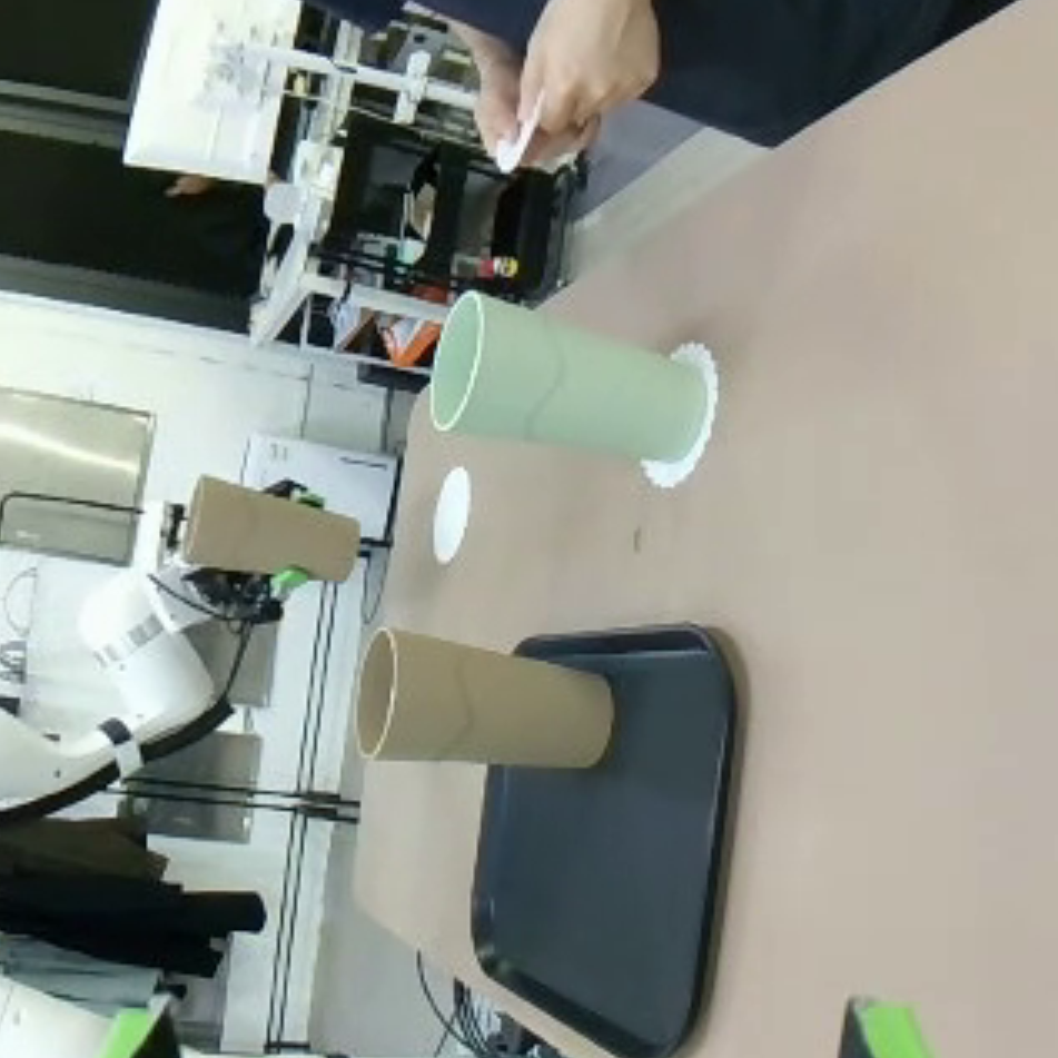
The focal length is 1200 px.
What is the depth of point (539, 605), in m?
0.945
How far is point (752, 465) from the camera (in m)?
0.674
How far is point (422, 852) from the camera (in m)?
1.132
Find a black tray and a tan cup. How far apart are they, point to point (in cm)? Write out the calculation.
Black tray: pixel (599, 862), depth ≈ 78.9 cm
Tan cup: pixel (435, 702), depth ≈ 74.2 cm
Offset across the image ≈ 15.2 cm
Depth offset = 78.9 - 74.2 = 4.7 cm
Total distance = √(offset across the image² + depth offset²) = √(15.2² + 4.7²) = 15.9 cm
